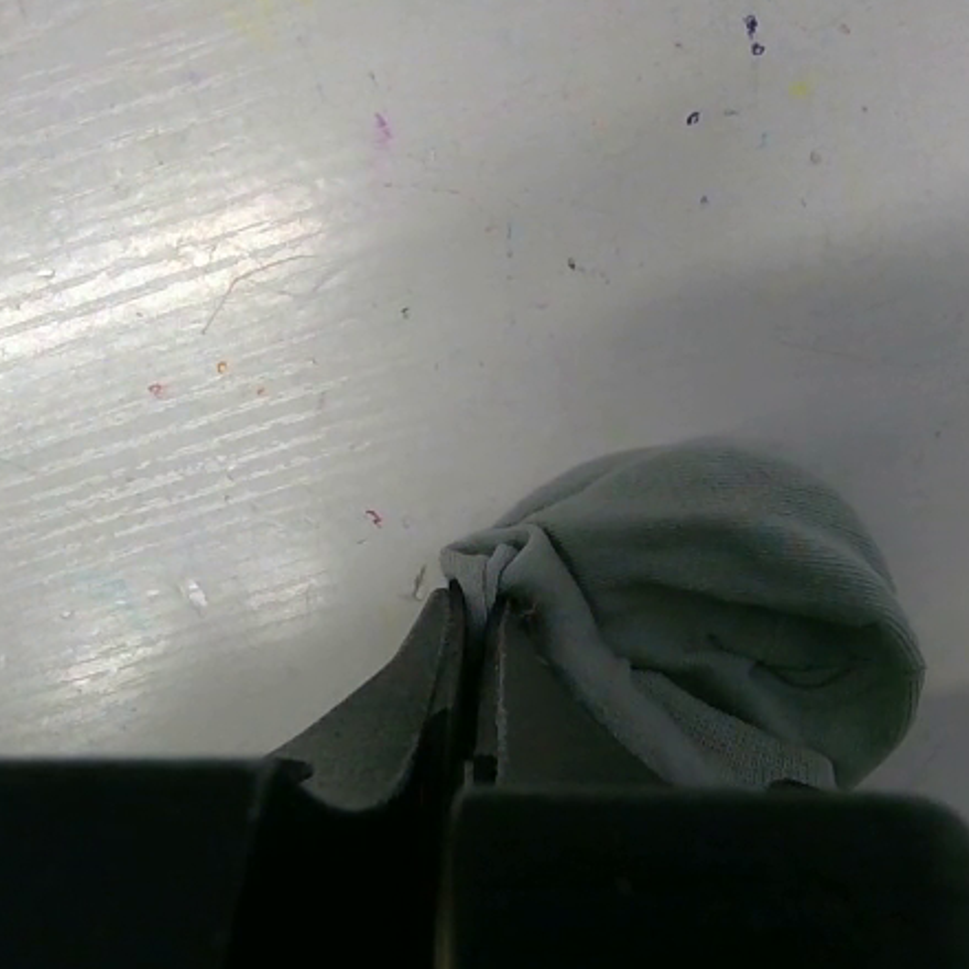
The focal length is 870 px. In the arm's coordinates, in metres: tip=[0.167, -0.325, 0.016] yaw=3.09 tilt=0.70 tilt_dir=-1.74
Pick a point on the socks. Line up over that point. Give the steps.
Socks: at (721, 595)
Spot straight below the gripper: (484, 594)
Offset right in the image ≈ 0.041 m
Offset up in the image ≈ 0.002 m
Image right, in the arm's axes = (cos(yaw), sin(yaw)) = (cos(3.09), sin(3.09)) = (-0.999, 0.052)
Image up, in the arm's axes = (-sin(yaw), cos(yaw)) = (-0.052, -0.999)
Move = offset right × image right + offset up × image up = 0.041 × (-0.999, 0.052) + 0.002 × (-0.052, -0.999) = (-0.041, 0.000) m
Target = tip + move = (0.167, -0.325) + (-0.041, 0.000) = (0.126, -0.325) m
Distance to move = √((-0.041)² + 0.000²) = 0.041 m
Lined up already (within 0.02 m)? 0.041 ≥ 0.02, so no
